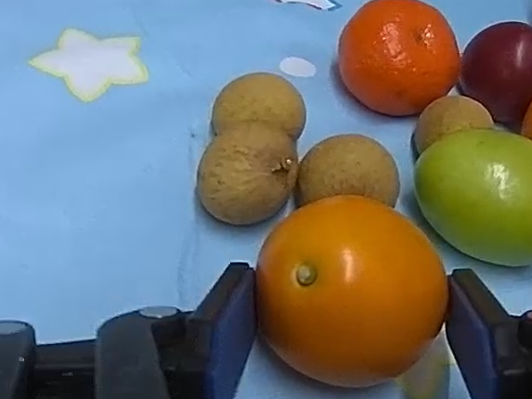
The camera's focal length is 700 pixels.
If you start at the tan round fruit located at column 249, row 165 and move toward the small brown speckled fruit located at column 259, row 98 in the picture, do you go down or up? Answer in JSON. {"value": "up"}
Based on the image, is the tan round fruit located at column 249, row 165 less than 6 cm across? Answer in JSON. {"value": true}
